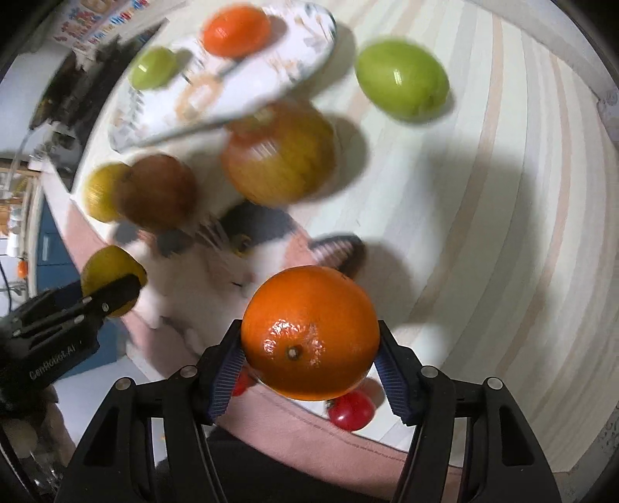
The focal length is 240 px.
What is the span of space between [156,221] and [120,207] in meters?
0.03

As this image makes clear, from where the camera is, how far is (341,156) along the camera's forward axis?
0.14 m

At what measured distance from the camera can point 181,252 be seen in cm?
18.0

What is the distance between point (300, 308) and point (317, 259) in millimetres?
68

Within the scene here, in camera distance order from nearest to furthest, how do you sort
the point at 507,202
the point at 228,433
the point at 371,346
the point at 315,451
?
the point at 371,346 → the point at 507,202 → the point at 315,451 → the point at 228,433

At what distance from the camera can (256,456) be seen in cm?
17.0

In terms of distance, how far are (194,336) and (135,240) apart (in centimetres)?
11.8

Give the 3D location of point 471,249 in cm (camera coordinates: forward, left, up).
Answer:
(12.5, -10.3, 0.9)

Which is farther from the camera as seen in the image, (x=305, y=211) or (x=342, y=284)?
(x=305, y=211)

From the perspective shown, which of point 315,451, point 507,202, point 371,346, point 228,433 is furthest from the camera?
point 228,433

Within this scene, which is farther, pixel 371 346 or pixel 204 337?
pixel 204 337

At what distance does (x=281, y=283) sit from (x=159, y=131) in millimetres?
212

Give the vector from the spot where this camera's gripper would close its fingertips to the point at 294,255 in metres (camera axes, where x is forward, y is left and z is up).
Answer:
(0.025, 0.010, 0.042)

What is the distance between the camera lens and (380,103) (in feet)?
0.36

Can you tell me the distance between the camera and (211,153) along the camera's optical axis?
0.17 meters

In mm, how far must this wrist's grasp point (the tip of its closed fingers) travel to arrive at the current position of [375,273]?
52

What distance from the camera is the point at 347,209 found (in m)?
0.14

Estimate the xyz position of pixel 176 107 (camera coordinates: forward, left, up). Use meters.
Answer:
(0.176, 0.132, 0.157)

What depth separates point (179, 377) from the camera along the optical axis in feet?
0.21

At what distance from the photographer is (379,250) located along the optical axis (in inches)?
5.54

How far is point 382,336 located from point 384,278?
0.05 meters

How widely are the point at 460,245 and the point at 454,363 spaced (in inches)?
3.06

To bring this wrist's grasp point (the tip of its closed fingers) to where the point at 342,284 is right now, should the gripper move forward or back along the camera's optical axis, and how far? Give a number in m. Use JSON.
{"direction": "back", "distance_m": 0.036}

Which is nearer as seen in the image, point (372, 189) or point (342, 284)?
point (342, 284)

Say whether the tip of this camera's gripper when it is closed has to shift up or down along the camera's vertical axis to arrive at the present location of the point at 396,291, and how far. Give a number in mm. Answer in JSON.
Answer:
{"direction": "up", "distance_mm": 19}

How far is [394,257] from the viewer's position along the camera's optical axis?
138mm

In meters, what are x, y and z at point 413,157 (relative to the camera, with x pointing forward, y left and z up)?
(0.133, -0.068, 0.068)
